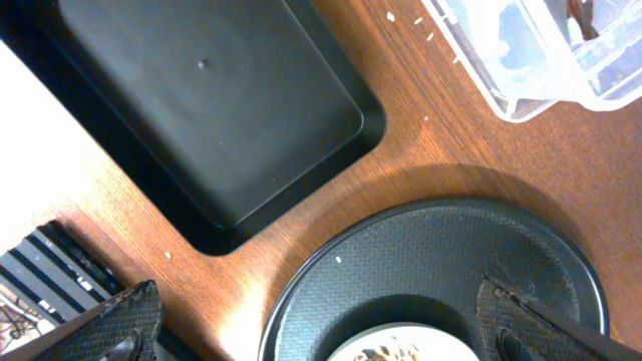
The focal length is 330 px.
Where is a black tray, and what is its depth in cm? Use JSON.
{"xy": [213, 88], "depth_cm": 27.8}
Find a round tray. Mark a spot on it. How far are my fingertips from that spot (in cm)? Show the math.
Where the fingertips would meet: at (319, 296), depth ≈ 9.5 cm
Round tray: at (395, 272), depth ≈ 32.6 cm
Ahead = object depth − fingertip depth = 32.6 − 9.5 = 23.1 cm
Right of the fingertips ≈ 7.4 cm
Down from the fingertips ≈ 5.7 cm
Straight-line distance = √(ahead² + right² + down²) = √(23.1² + 7.4² + 5.7²) = 24.9 cm
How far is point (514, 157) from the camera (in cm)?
31.3
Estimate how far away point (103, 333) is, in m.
0.071
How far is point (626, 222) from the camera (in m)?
0.337
